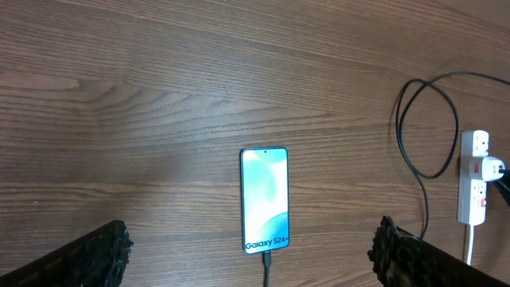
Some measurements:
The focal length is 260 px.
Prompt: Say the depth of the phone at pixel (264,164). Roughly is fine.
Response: The phone at pixel (264,164) sits about 0.39 metres away.

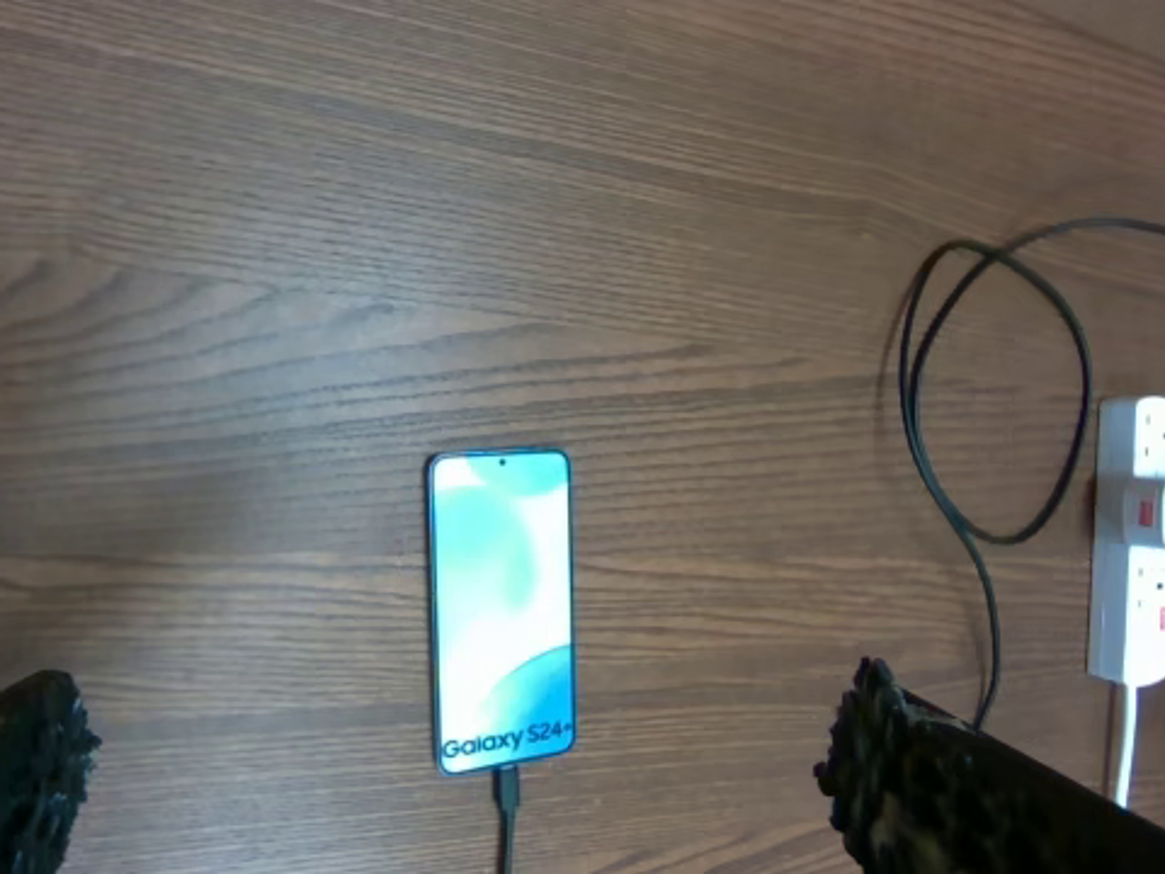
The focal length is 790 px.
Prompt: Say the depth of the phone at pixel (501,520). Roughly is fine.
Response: The phone at pixel (501,520) sits about 0.39 metres away.

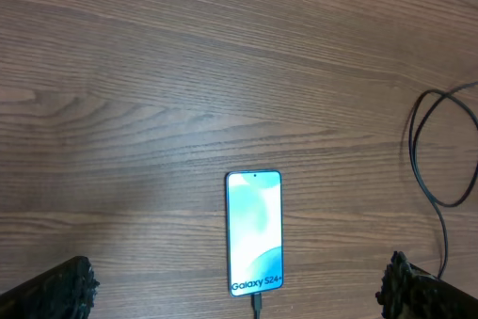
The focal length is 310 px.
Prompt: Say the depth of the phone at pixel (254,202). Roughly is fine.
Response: The phone at pixel (254,202) sits about 0.39 metres away.

